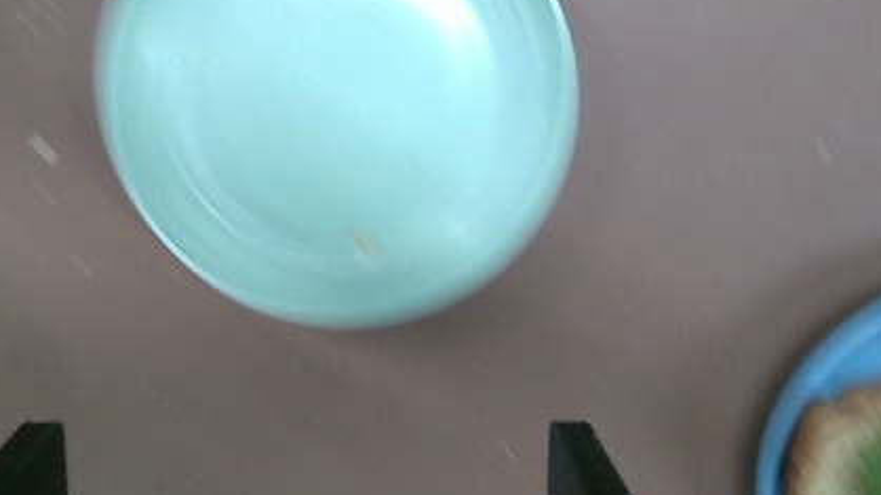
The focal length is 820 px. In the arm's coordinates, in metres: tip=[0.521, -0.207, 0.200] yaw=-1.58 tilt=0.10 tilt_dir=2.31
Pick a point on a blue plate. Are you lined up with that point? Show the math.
Blue plate: pixel (863, 373)
Where the gripper would land: (373, 193)
Gap right in the image: about 0.218 m
Gap up in the image: about -0.082 m
Image right, in the arm's axes = (cos(yaw), sin(yaw)) = (cos(-1.58), sin(-1.58)) = (-0.009, -1.000)
Image up, in the arm's axes = (-sin(yaw), cos(yaw)) = (1.000, -0.009)
Move = gap right * image right + gap up * image up = 0.218 * (-0.009, -1.000) + (-0.082) * (1.000, -0.009) = (-0.084, -0.217) m
New position = tip + move = (0.521, -0.207) + (-0.084, -0.217) = (0.437, -0.424) m
Length of the move = sqrt((-0.084)^2 + (-0.217)^2) = 0.233 m
Lined up (within 0.02 m)? 0.233 >= 0.02, so no
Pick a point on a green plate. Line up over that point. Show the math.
Green plate: pixel (338, 78)
Where the gripper would land: (373, 193)
Gap right in the image: about -0.014 m
Gap up in the image: about 0.052 m
Image right, in the arm's axes = (cos(yaw), sin(yaw)) = (cos(-1.58), sin(-1.58)) = (-0.009, -1.000)
Image up, in the arm's axes = (-sin(yaw), cos(yaw)) = (1.000, -0.009)
Move = gap right * image right + gap up * image up = -0.014 * (-0.009, -1.000) + 0.052 * (1.000, -0.009) = (0.052, 0.014) m
New position = tip + move = (0.521, -0.207) + (0.052, 0.014) = (0.573, -0.193) m
Length of the move = sqrt(0.052^2 + 0.014^2) = 0.054 m
Lined up to begin with (within 0.02 m)? 0.054 >= 0.02, so no
